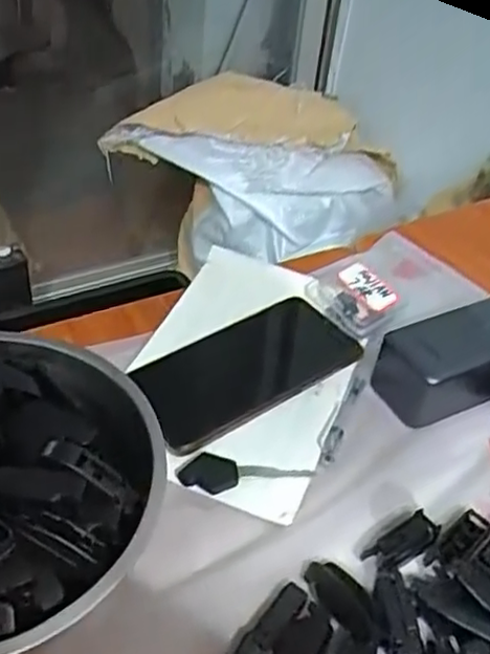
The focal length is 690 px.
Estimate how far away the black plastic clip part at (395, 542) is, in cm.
40.4
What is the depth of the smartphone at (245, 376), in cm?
49.3
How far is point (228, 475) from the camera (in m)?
0.42
